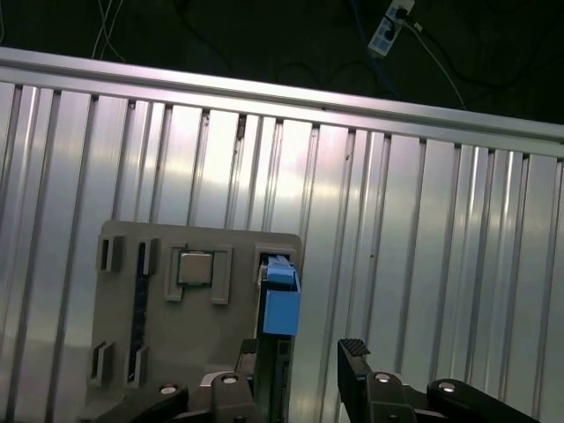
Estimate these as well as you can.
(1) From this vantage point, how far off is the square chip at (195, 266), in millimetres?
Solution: 352mm
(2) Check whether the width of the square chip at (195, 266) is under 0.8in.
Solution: No
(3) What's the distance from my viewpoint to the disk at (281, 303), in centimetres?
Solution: 21.3cm
